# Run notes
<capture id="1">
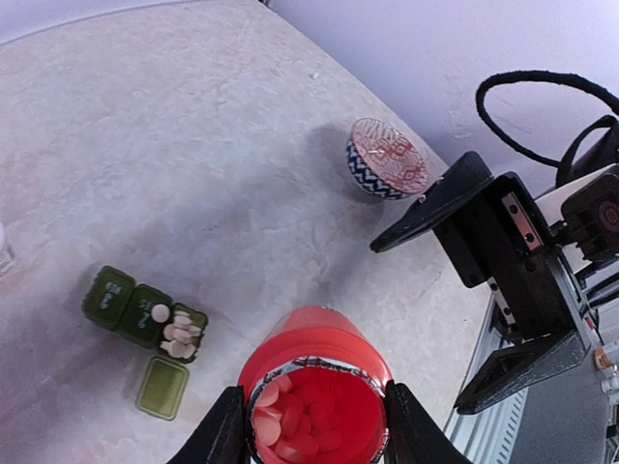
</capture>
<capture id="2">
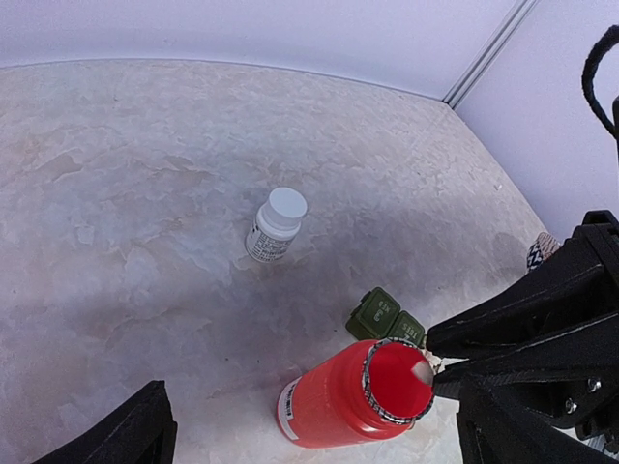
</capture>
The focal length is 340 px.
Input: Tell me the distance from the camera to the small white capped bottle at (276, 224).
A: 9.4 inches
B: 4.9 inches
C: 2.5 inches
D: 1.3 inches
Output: A
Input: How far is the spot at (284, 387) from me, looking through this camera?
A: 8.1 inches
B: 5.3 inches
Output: A
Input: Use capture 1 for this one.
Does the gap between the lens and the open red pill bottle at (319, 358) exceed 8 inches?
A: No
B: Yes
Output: A
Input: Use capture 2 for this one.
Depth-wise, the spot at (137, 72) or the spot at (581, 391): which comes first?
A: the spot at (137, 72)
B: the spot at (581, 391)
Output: B
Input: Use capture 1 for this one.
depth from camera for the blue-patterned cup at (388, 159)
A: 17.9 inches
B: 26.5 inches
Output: A
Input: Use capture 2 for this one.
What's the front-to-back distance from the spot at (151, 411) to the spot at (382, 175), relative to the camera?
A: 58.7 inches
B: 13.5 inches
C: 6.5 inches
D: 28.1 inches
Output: B
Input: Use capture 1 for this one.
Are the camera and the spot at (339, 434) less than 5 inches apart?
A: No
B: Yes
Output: B
